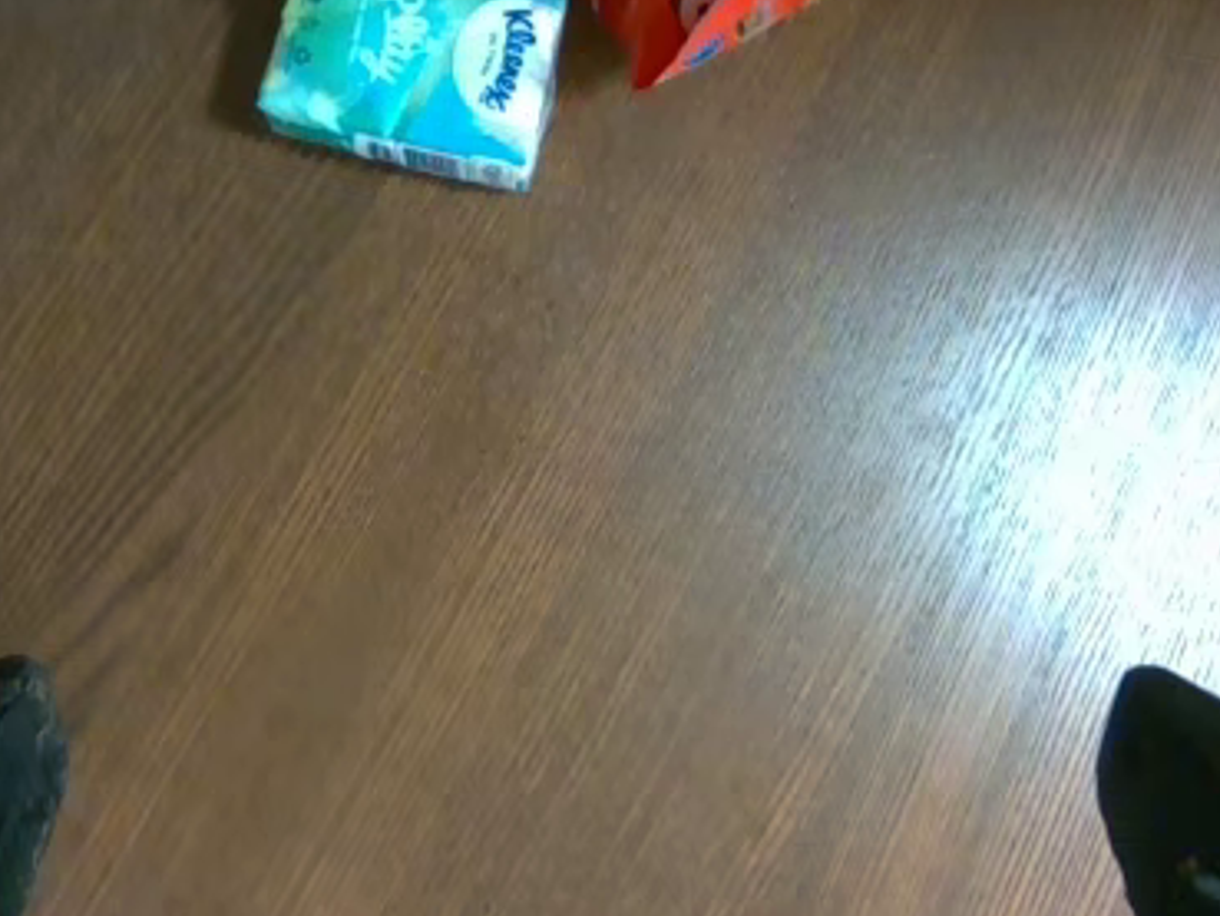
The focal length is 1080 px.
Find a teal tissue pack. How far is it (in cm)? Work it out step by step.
Pixel: (411, 64)
Edges: (280, 34), (554, 95)
Size in pixels = √((554 − 280)² + (95 − 34)²) = 281 px
Real size ≈ 7.5 cm
Distance from the camera = focal length × real size ÷ size in pixels = 1080 × 7.5 ÷ 281 = 28.8 cm
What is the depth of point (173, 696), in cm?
29.1
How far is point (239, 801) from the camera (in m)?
0.290
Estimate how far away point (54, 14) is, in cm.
30.8
